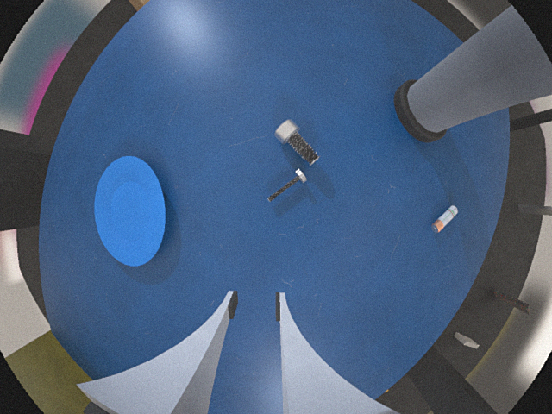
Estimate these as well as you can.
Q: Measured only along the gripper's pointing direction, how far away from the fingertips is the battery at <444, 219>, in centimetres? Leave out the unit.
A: 7.8
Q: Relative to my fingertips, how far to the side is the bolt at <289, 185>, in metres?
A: right 0.027
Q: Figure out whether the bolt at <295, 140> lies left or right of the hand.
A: right
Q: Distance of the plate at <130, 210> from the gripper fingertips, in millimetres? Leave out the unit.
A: 212
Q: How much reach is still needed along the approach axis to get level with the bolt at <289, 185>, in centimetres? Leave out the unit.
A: 9.2
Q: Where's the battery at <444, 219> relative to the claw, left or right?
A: right
